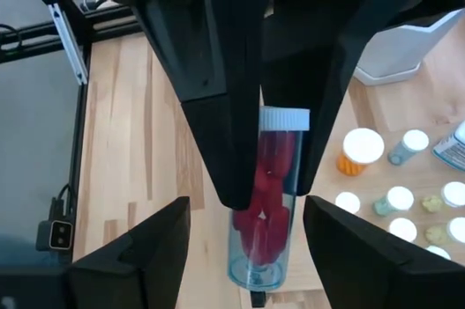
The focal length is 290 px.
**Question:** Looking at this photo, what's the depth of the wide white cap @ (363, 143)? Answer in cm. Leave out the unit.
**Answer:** 33.9

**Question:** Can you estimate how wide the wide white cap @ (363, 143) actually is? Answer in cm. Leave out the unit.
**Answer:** 4.6

